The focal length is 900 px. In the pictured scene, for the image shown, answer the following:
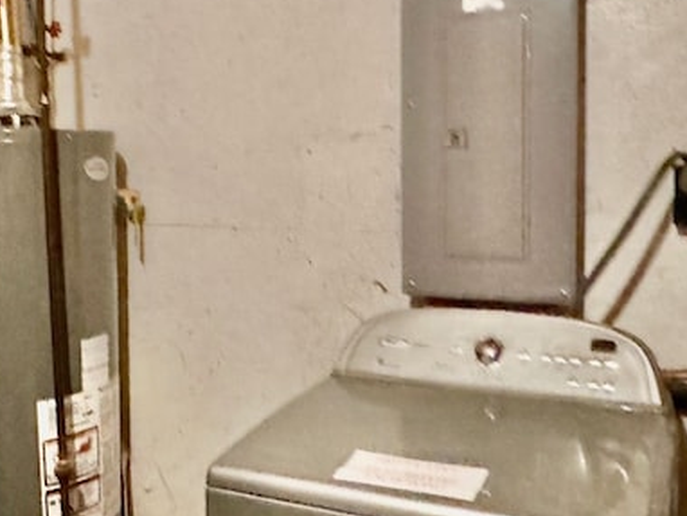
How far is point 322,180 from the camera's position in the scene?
1583 mm

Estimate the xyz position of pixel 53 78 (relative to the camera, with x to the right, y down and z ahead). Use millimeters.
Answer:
(-596, -369, 1820)

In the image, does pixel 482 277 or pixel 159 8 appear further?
pixel 159 8

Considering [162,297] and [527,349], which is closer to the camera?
[527,349]

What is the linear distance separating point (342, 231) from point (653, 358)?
0.56 m

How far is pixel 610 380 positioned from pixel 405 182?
43 centimetres

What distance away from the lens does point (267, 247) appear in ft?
5.41

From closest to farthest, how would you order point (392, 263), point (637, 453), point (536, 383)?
point (637, 453), point (536, 383), point (392, 263)

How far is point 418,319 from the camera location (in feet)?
4.61

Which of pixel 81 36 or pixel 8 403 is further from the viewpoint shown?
pixel 81 36

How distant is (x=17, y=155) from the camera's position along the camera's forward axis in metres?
1.38

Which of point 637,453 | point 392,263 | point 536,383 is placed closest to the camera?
point 637,453

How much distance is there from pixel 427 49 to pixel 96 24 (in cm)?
74

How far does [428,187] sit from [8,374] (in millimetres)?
729

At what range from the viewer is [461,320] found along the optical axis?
1.38 metres

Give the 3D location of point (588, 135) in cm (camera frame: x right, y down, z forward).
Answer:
(37, -19, 137)

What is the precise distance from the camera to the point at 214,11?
5.38ft

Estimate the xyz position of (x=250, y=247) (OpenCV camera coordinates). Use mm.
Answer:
(-172, -20, 1665)

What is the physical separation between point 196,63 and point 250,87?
0.41 feet

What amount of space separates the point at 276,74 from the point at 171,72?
228mm

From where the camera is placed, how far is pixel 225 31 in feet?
5.36

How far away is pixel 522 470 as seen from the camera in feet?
3.31

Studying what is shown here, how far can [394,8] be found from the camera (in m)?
1.48
